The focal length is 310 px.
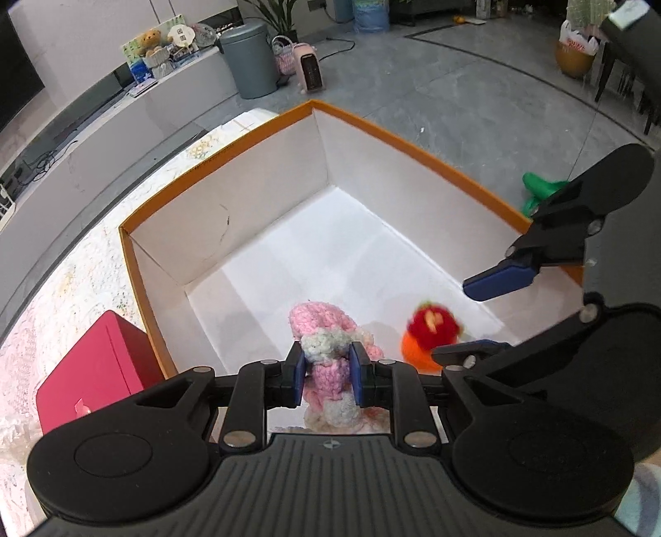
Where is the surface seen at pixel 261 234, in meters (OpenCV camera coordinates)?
(-0.073, -0.044, 0.312)

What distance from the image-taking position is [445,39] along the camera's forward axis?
1.508m

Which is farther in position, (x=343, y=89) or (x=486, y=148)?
(x=343, y=89)

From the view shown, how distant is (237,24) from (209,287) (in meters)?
1.811

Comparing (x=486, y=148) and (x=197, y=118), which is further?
(x=197, y=118)

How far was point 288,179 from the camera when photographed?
299mm

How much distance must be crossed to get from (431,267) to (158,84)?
1520mm

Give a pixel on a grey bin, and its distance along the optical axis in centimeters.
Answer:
(248,62), 115.3 centimeters

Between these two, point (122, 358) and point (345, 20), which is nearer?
point (122, 358)

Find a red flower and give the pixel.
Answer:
(431, 335)

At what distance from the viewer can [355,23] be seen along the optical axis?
1672mm

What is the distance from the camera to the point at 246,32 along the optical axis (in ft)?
3.347

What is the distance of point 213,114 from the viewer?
1.326m

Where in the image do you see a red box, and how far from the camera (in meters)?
(95,372), 0.127 meters

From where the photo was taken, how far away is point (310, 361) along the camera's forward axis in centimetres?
12.2

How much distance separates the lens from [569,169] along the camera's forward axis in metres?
0.811

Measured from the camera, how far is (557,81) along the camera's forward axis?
1.148 m

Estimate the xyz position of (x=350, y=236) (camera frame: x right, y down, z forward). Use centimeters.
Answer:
(1.7, -3.9, 29.4)

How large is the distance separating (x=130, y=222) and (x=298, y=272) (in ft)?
0.513

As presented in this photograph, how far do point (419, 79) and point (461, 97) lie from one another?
244mm
